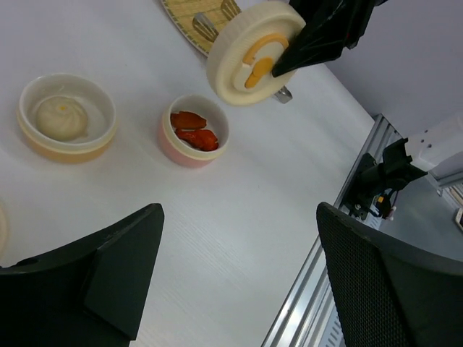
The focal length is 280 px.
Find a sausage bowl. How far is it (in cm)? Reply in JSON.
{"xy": [178, 154], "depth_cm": 43.8}
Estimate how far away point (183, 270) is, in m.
0.41
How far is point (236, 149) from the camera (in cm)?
54.3
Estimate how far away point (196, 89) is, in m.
0.55
